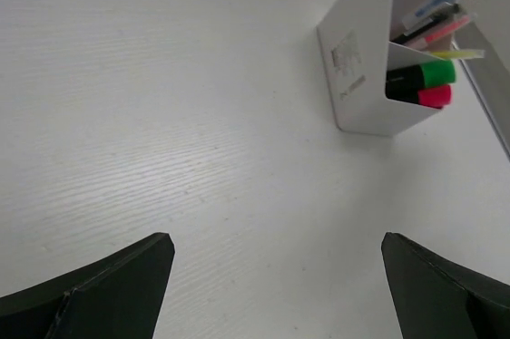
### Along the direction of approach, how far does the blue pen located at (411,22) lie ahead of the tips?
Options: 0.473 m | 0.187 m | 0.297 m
0.297 m

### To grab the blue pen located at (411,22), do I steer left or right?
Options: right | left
right

